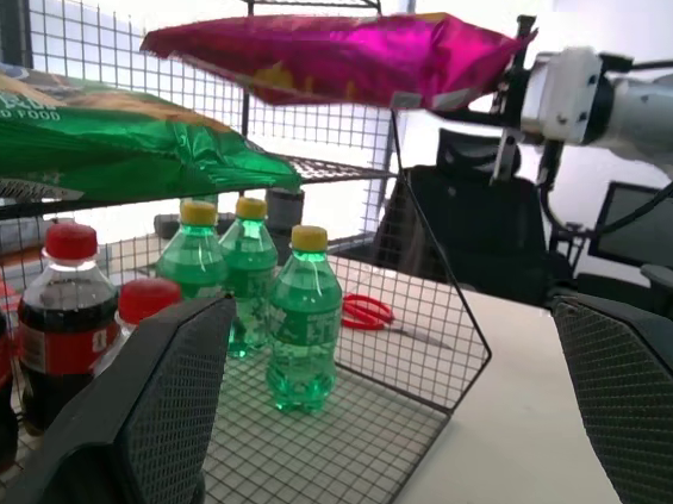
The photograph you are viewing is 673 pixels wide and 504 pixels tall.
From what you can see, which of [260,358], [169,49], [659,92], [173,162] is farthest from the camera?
[260,358]

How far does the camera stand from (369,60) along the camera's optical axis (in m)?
0.265

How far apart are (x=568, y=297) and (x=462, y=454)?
32.4cm

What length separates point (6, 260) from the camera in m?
0.538

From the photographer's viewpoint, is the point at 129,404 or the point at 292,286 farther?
the point at 292,286

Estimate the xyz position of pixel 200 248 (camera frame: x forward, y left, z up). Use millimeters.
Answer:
(387, 111, 3)

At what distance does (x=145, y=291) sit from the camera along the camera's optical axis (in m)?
0.235

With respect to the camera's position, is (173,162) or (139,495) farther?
(173,162)

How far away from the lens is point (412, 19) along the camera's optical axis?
0.271 metres

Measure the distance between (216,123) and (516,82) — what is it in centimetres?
22.5

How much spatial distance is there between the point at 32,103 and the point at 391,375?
40.3 cm

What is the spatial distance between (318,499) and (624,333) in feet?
0.948

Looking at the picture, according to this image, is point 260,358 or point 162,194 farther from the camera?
point 260,358

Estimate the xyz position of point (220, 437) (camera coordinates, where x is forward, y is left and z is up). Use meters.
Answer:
(0.359, 0.089, -0.144)

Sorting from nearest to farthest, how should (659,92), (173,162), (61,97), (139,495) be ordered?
(139,495), (173,162), (61,97), (659,92)

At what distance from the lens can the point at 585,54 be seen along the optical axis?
1.005 feet

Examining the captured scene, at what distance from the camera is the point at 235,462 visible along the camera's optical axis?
0.336m

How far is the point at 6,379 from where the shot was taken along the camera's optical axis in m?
0.277

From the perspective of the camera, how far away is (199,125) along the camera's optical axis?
0.188 metres

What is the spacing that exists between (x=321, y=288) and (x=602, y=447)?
0.293m

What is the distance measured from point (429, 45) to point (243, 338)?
0.313 metres

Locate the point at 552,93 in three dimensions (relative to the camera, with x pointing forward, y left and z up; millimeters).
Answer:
(320, -149, 110)

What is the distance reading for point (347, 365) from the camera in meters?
0.482
